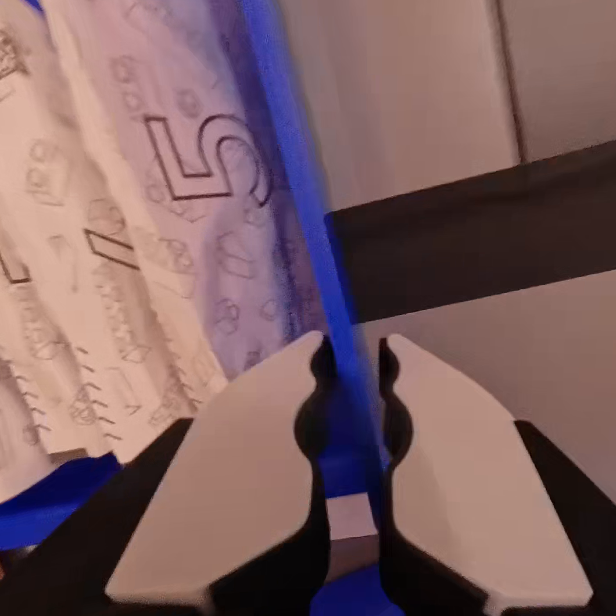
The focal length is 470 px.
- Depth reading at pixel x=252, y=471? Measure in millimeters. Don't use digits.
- seventy-nine millimetres
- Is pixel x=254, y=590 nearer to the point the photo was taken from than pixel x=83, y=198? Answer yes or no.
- yes
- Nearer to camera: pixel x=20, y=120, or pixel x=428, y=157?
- pixel x=20, y=120
